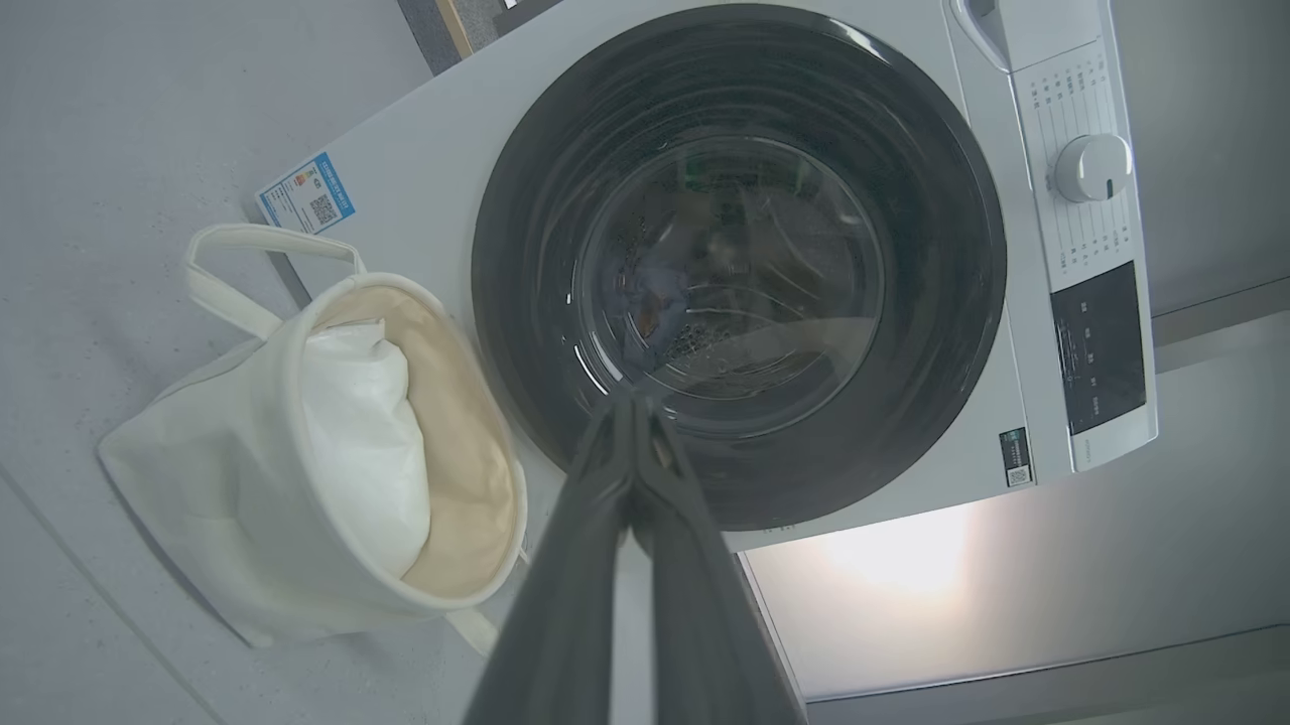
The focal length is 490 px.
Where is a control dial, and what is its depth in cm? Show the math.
Pixel: (1094, 166)
Opposite edges: (1088, 135), (1095, 201)
Size in pixels = sqrt((1095 - 1088)**2 + (201 - 135)**2) = 66 px
True size ~ 5.2 cm
Distance = focal length * true size / size in pixels = 490 * 5.2 / 66 = 38.6 cm
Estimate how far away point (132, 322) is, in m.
0.443
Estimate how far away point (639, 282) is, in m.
0.599
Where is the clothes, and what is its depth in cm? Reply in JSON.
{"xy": [656, 302], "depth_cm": 60.7}
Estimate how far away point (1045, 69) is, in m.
0.373
